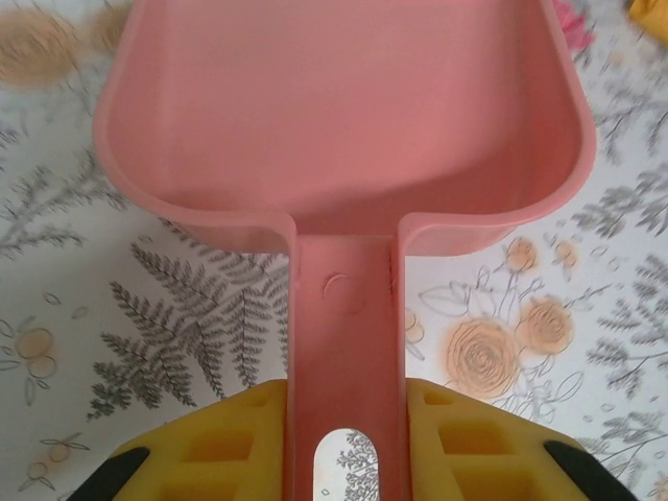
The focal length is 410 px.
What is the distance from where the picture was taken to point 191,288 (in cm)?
17.6

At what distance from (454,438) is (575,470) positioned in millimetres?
20

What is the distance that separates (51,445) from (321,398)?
13.8 centimetres

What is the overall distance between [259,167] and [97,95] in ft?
0.358

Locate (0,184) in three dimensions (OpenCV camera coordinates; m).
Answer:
(-0.141, -0.028, 0.168)

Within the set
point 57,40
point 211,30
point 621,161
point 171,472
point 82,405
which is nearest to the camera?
point 171,472

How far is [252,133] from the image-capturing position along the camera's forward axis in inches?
5.17

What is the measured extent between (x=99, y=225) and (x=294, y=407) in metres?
0.139

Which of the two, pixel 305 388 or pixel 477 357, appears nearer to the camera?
pixel 305 388

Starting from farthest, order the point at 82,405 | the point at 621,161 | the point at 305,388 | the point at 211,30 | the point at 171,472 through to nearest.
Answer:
the point at 621,161
the point at 82,405
the point at 211,30
the point at 305,388
the point at 171,472

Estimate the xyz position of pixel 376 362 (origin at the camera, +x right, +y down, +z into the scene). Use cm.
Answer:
(0.8, 2.3, 8.3)

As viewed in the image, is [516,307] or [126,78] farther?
[516,307]

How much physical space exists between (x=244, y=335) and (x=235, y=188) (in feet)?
0.251

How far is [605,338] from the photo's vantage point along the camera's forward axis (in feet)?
0.696

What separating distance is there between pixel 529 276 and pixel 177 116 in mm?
180

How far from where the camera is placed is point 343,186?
128mm

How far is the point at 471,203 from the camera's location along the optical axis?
4.98 inches

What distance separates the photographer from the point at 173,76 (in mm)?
132

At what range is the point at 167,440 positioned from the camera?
6.5cm

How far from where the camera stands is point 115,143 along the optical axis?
0.336 ft

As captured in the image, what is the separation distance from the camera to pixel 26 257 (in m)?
0.165

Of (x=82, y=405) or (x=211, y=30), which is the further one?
(x=82, y=405)

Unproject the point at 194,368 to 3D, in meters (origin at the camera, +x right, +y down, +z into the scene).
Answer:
(-0.060, 0.050, 0.171)
